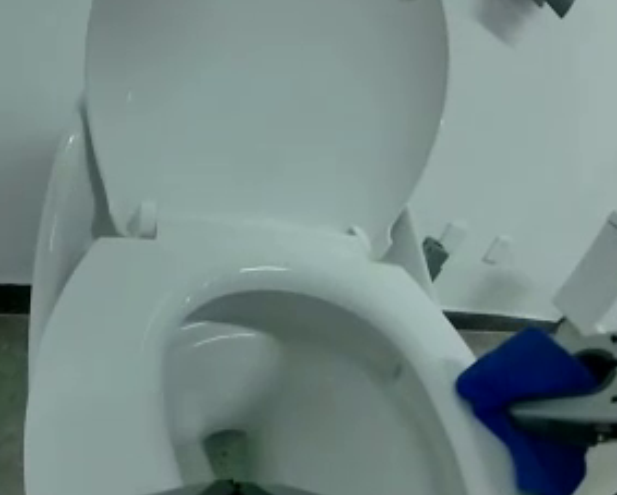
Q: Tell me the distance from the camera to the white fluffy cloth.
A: White fluffy cloth not found.
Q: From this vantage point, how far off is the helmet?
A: No helmet in view.
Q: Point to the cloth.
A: column 524, row 376
